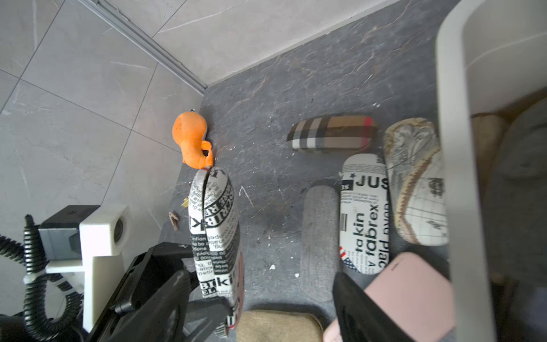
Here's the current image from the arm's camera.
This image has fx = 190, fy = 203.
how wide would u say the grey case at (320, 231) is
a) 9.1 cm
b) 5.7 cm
b
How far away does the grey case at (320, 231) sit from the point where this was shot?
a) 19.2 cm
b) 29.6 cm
b
